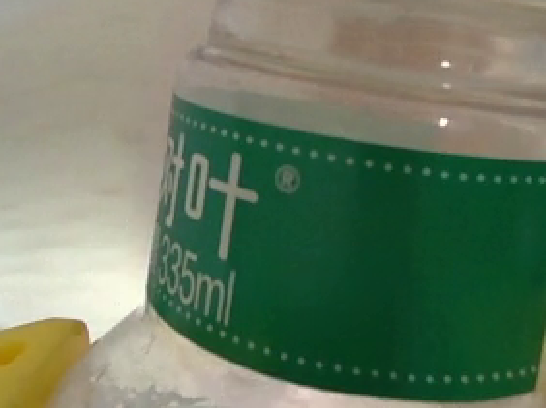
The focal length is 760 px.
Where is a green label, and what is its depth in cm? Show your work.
Location: (341, 265)
Opposite edges: (332, 390), (372, 145)
Size in pixels = √((372 − 332)² + (390 − 145)²) = 248 px
Real size ≈ 2.3 cm
Depth = focal length × real size ÷ size in pixels = 760 × 2.3 ÷ 248 = 7.0 cm
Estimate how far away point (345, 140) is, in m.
0.069
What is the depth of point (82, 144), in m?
0.292
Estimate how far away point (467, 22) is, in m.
0.071
